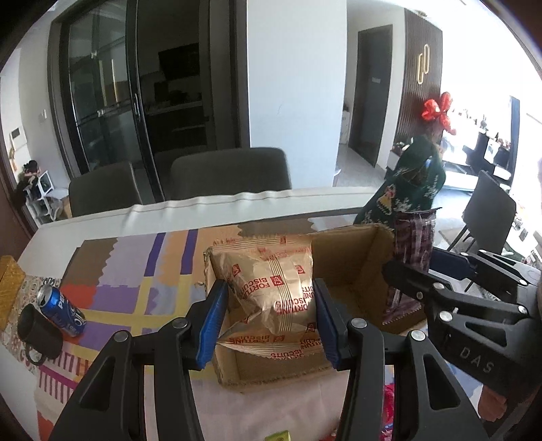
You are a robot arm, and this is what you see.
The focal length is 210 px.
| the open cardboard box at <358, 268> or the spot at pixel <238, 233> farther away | The spot at pixel <238, 233>. |
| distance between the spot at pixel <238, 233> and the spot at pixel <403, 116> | 2.49 m. |
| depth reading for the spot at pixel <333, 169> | 1.43 m. |
